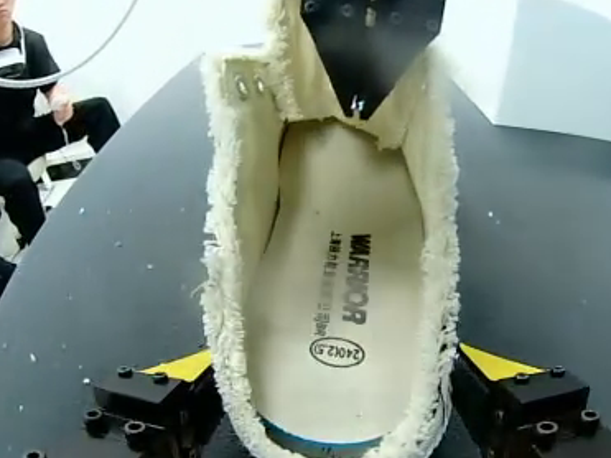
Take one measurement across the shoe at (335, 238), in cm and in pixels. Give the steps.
True size ≈ 7.0 cm
Endpoints: (209, 238), (457, 238)
Apparent size = 457 - 209 = 248 px
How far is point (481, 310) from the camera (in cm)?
15.2
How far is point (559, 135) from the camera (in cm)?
30.3
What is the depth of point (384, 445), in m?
0.077
